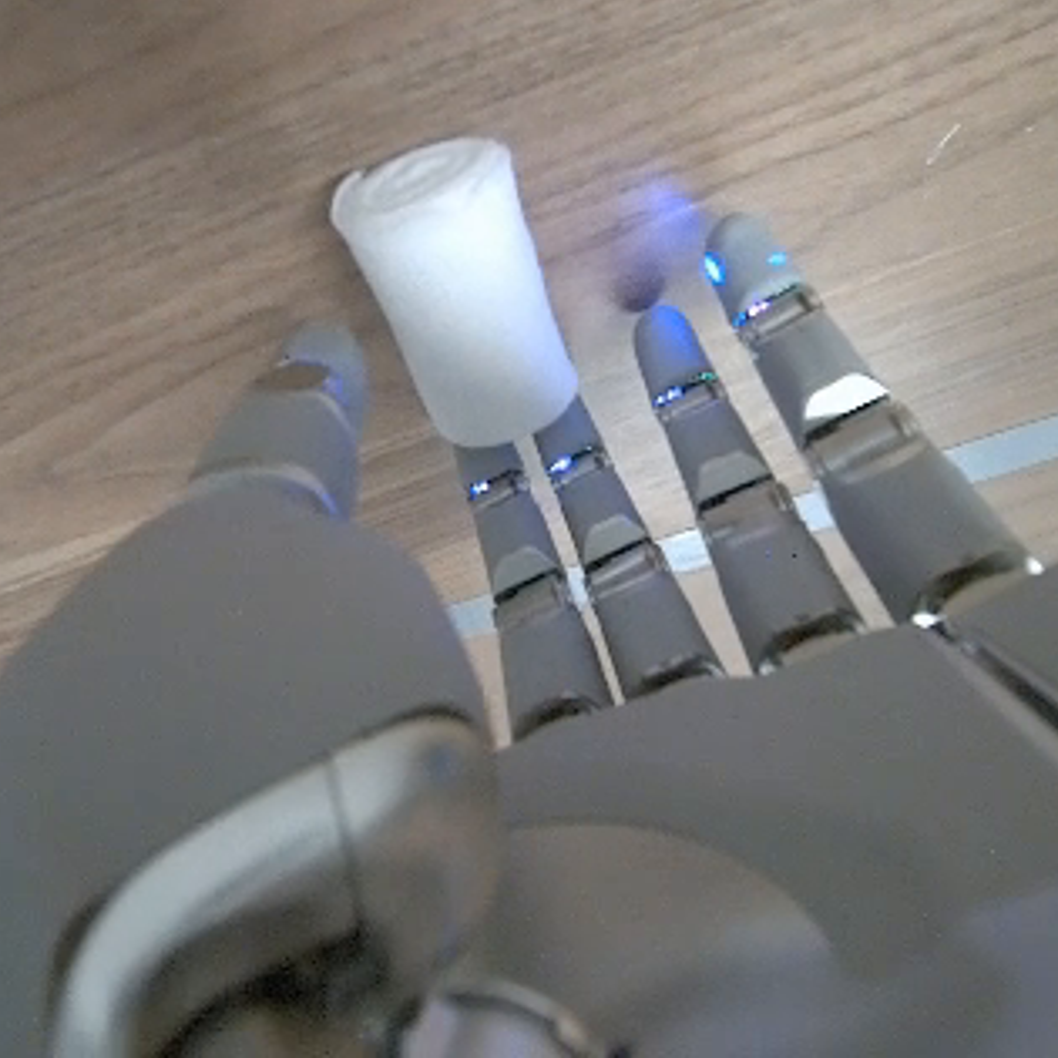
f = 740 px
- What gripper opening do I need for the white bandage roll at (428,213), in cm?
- 3.1 cm
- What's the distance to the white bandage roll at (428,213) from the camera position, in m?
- 0.130 m
